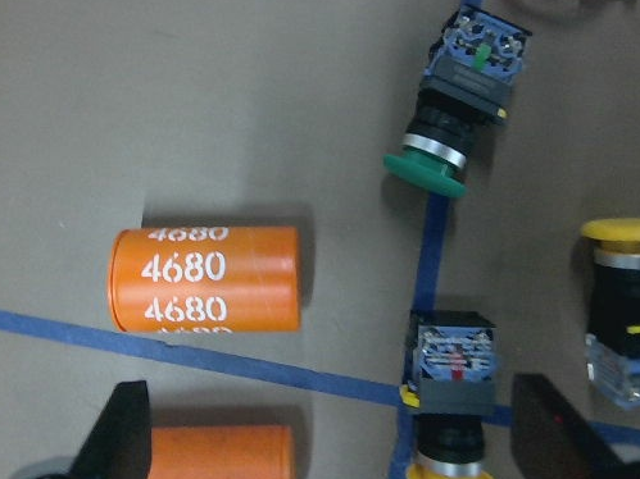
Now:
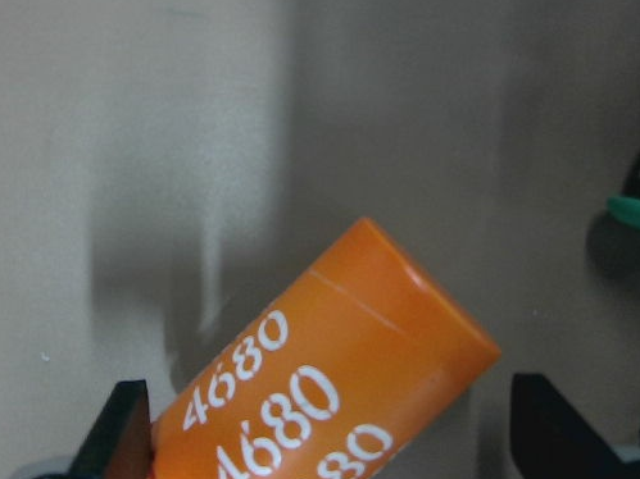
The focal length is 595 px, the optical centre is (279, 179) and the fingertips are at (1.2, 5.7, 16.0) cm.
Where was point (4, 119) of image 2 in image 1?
[58, 81]
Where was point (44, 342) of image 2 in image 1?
[63, 216]
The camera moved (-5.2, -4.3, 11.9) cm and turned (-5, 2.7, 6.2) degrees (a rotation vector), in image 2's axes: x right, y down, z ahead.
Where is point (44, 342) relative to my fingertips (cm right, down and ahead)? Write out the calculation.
Match in image 1: (63, 216)
Lens distortion: small
With the camera's turn undone = (63, 216) rotated by (5, -2.7, -6.2) degrees = (34, 189)
Parallax in y = 189 − 342 = -153 px
Pixels from centre = 189 − 179 = 10 px
Depth = (focal length × move down − pixels from centre × move ahead) ÷ parallax = (595 × (-4.3) − 10 × 11.9) ÷ (-153) = (-2558.5 − 119) ÷ (-153) = -2677.5 ÷ (-153) = 17.5 cm
Right of the camera = (x − centre x) × depth ÷ focal length = (44 − 279) × 17.5 ÷ 595 = -6.9 cm
Down from the camera = (y − centre y) × depth ÷ focal length = (342 − 179) × 17.5 ÷ 595 = 4.8 cm
Offset = (right, down, depth) − fingertips = (-6.9, 4.8, 17.5) − (1.2, 5.7, 16.0) = (-8.1, -0.9, 1.5) cm
Between the fingers? no
